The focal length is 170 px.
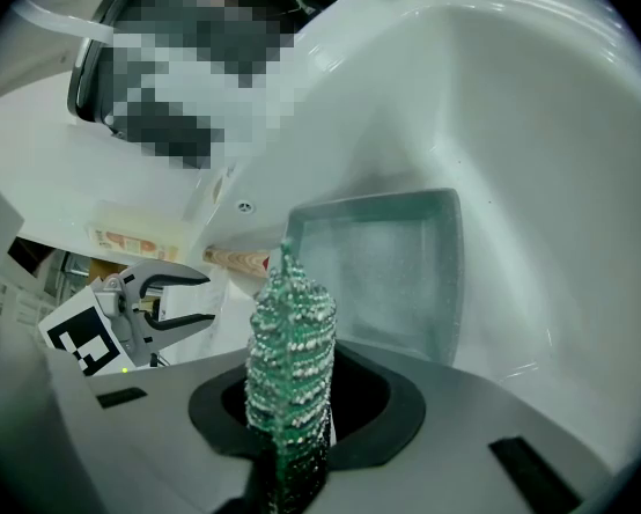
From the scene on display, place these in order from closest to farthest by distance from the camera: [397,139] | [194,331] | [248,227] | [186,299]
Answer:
1. [397,139]
2. [194,331]
3. [248,227]
4. [186,299]

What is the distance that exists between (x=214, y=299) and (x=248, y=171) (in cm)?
23.1

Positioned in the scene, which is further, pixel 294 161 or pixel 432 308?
pixel 294 161

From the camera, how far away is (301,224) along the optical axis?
0.823ft

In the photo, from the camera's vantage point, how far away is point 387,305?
0.558 feet

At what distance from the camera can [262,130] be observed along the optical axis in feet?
0.503

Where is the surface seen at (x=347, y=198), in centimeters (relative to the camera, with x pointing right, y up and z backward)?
(3.4, 7.2, -20.9)

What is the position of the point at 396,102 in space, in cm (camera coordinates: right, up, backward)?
(7.0, 13.8, -12.1)

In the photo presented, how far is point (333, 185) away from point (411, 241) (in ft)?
0.360

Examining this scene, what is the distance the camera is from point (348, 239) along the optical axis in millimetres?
203

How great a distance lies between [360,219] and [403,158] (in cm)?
8.5

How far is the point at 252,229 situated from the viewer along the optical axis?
0.866 ft

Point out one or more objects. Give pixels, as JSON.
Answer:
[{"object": "scrubber", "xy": [288, 331]}]

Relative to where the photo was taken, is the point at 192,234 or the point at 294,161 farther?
the point at 192,234

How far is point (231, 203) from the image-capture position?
214mm

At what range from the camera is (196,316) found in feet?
0.634

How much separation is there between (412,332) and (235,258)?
24.8 cm

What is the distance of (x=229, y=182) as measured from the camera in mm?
197
